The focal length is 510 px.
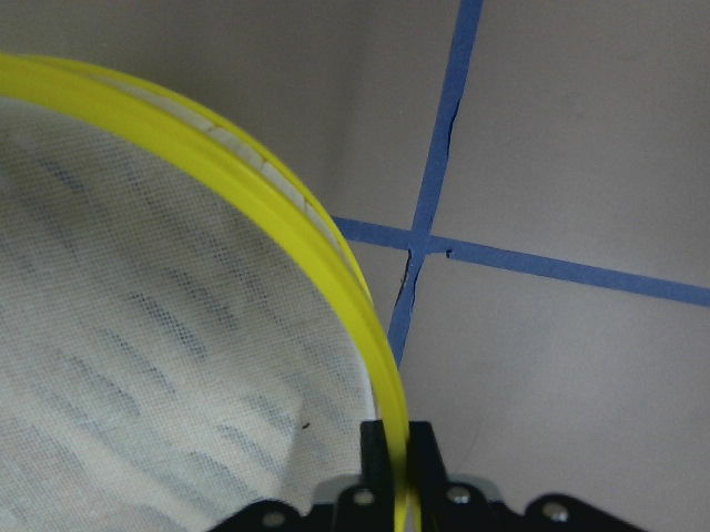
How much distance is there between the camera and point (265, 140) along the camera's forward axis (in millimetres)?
228

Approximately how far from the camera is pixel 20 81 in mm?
108

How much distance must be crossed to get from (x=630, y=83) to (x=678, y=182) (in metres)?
0.056

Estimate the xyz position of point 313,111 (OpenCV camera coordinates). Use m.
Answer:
(-0.021, -0.067, 0.227)

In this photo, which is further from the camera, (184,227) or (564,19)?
(564,19)

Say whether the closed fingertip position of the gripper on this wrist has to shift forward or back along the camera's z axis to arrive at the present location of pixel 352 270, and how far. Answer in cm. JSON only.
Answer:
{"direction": "back", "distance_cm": 2.1}

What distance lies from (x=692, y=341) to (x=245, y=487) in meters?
0.243

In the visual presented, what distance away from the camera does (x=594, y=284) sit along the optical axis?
0.858 ft

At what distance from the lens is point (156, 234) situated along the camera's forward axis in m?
0.152

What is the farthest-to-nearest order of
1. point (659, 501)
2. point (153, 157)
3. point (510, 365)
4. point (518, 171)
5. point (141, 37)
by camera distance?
1. point (659, 501)
2. point (510, 365)
3. point (518, 171)
4. point (141, 37)
5. point (153, 157)

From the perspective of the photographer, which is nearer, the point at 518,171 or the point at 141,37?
the point at 141,37

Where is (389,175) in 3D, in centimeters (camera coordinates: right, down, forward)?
(1.3, -4.0, 23.8)

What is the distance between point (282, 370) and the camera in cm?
16.9

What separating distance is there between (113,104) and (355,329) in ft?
0.253

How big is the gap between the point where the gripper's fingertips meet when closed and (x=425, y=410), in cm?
11.7

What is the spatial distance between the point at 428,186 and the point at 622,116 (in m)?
0.097

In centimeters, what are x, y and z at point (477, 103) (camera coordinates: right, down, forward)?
(5.3, -7.2, 23.3)

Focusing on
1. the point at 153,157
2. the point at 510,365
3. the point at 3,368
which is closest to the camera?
the point at 153,157

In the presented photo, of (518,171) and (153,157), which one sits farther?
(518,171)

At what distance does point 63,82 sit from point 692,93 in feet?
0.851

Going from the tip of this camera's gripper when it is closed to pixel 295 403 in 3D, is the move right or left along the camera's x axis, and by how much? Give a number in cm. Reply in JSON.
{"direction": "left", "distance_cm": 3.3}

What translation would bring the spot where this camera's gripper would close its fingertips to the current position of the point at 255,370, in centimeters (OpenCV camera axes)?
(-4.6, -2.4, 1.0)

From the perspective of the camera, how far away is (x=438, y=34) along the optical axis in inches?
8.79

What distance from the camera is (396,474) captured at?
14.6cm

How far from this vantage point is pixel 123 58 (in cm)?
21.4

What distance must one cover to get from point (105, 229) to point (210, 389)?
61 millimetres

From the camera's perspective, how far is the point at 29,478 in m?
0.173
